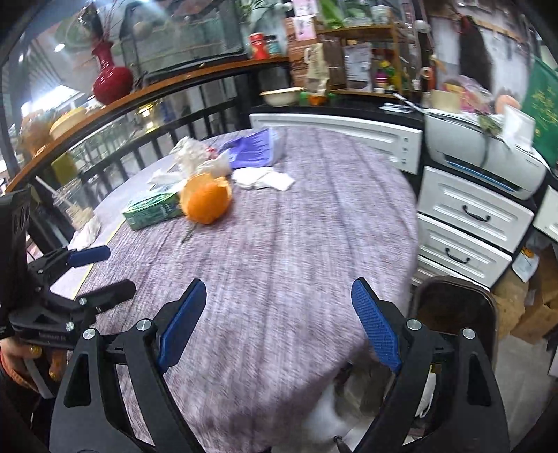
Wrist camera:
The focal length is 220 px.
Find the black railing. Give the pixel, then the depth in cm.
(153, 138), 118.0 cm
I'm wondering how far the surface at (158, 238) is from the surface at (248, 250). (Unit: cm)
16.1 cm
